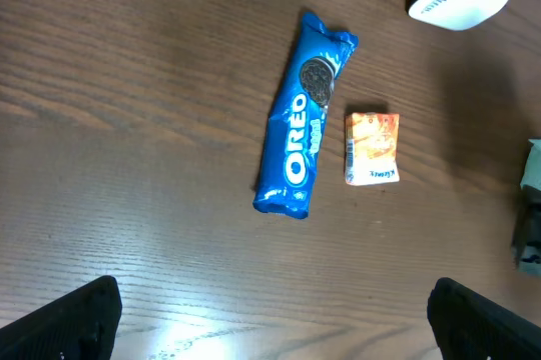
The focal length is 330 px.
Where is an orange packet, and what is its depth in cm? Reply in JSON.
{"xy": [372, 128], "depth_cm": 33.0}
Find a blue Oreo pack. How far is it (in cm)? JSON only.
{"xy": [325, 49], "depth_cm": 30.8}
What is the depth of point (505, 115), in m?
0.416
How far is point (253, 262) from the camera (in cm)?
33.9
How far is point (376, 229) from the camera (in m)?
0.376
